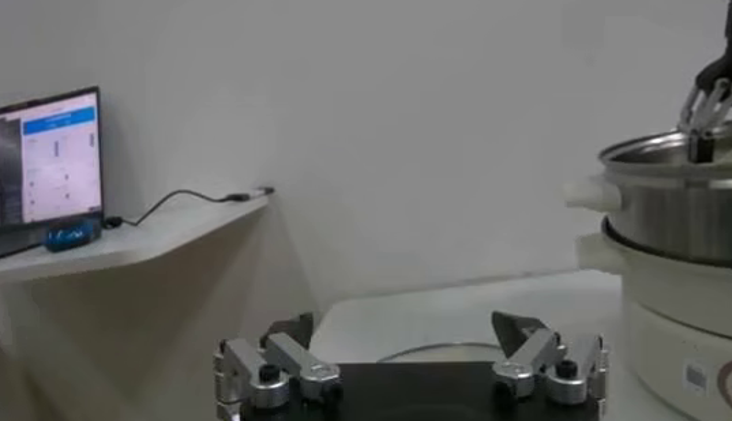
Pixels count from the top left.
estimated depth of the spot at pixel (555, 115) (inches): 27.0
est. distance the spot at pixel (327, 255) to the spot at pixel (274, 87) (inches): 12.0
range to the spot at pixel (274, 87) (inches): 30.3
the spot at pixel (265, 44) z-depth (inches): 29.9
measured distance the spot at pixel (186, 119) to the spot at pixel (30, 86) (inches): 12.9
estimated depth of the spot at pixel (135, 87) (inches): 32.4
the spot at pixel (327, 255) depth estimate (inches): 31.9
